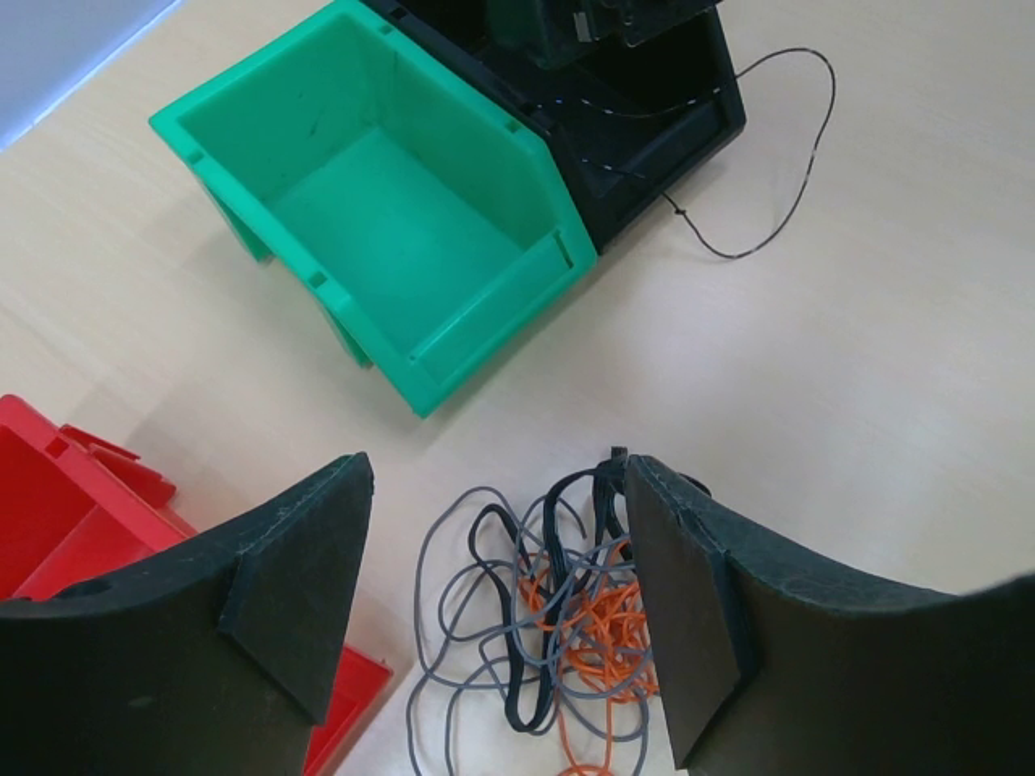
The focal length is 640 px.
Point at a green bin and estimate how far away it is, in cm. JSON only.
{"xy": [353, 162], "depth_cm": 37.4}
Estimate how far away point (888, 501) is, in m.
0.297
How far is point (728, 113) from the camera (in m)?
0.332
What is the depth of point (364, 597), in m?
0.286
